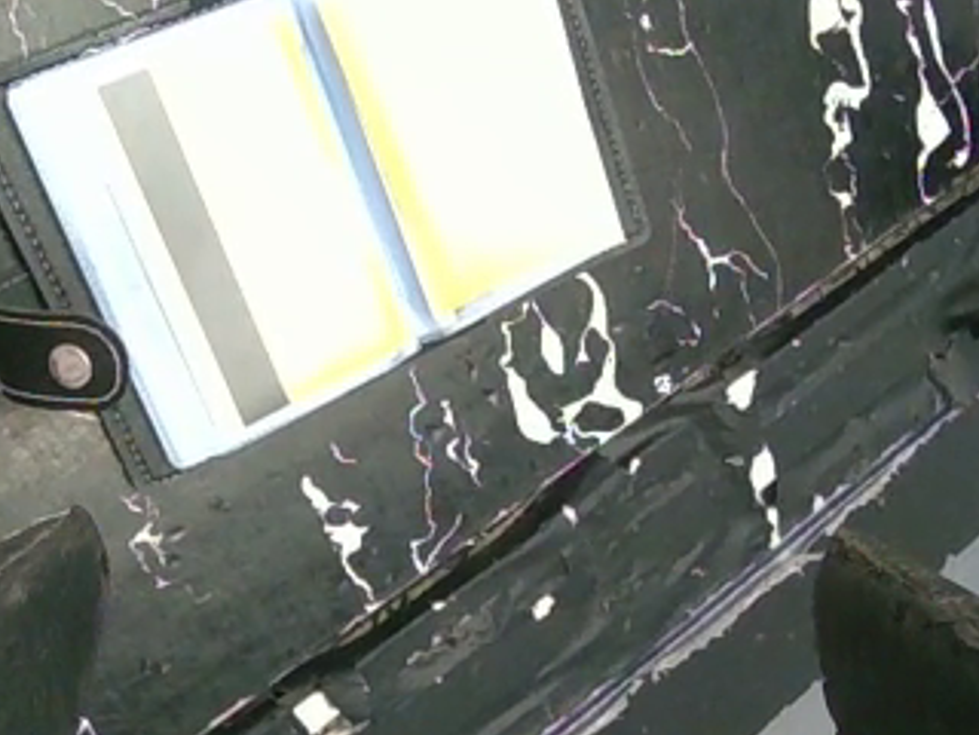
lens-to-card holder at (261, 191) distance: 284 mm
the card holder offset from gripper (L/R): Left 48 mm
